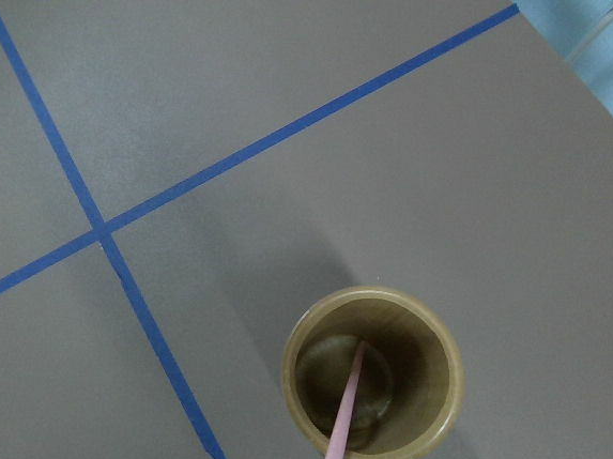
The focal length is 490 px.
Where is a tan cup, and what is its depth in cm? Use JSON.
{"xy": [400, 320], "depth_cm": 26.1}
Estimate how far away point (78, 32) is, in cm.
43.0
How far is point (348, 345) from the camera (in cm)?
33.9
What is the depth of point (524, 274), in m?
0.36
